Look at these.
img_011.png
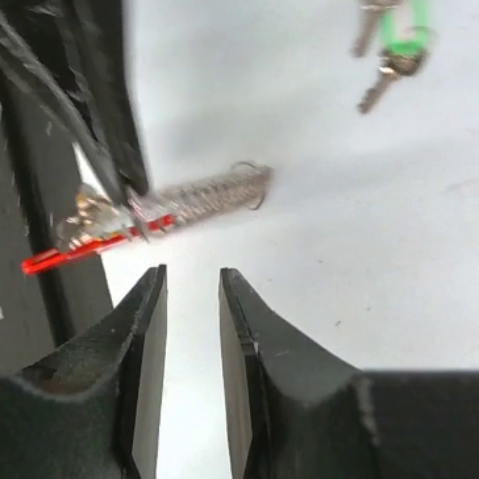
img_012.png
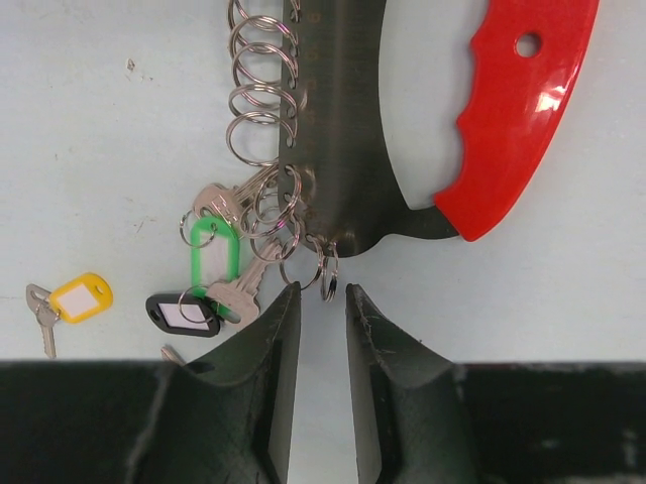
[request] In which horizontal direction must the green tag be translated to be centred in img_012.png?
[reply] right
